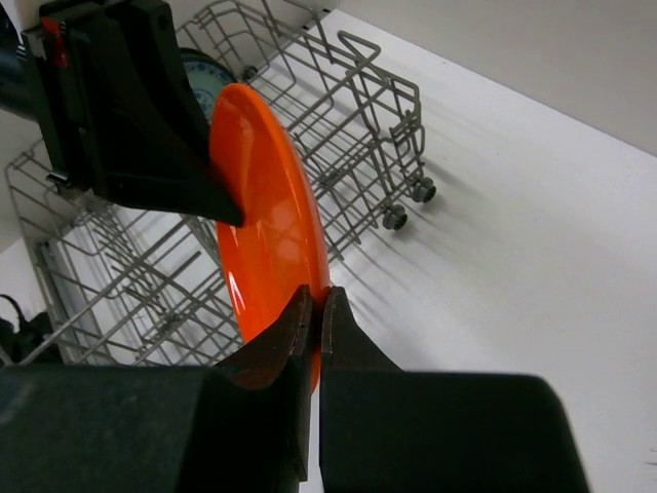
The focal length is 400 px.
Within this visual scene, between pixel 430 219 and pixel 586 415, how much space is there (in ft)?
0.900

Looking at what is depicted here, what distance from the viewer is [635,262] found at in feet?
1.441

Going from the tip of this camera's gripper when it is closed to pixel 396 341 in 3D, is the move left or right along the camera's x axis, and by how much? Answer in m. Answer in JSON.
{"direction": "right", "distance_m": 0.075}

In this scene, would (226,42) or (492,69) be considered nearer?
(492,69)

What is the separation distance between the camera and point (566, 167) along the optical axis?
51.1cm

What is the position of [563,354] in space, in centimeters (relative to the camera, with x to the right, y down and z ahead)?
(23.7, 11.7, 41.9)

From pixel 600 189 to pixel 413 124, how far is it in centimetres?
25.6

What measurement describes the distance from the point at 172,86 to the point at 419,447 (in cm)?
23.4

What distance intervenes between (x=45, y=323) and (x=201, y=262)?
0.885 feet

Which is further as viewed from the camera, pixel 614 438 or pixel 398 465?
pixel 614 438

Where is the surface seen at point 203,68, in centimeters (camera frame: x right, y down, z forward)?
(-21.3, -27.9, 63.7)

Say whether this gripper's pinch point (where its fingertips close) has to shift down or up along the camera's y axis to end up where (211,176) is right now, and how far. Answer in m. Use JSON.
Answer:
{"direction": "up", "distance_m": 0.058}

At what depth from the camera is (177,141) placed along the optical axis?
0.711 feet

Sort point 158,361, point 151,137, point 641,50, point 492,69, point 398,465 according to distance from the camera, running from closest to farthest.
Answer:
point 398,465 < point 151,137 < point 641,50 < point 158,361 < point 492,69

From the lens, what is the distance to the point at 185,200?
23.7 centimetres

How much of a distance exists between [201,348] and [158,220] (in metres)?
0.249

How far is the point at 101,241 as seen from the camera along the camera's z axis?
0.675 meters

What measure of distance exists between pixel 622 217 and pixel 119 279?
530mm

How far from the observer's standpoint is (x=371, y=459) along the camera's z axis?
2.9 cm

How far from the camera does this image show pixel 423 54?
2.204 feet

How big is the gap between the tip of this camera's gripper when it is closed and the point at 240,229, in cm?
11.5

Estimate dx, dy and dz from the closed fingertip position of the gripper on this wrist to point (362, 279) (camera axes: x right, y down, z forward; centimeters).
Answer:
(3.8, 2.8, 37.3)

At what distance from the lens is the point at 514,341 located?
438mm

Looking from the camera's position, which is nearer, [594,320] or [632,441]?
[632,441]

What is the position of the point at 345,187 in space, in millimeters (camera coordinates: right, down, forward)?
(11, -82, 588)

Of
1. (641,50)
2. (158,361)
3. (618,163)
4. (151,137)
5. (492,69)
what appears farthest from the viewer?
(492,69)

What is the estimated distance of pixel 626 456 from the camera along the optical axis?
36.8cm
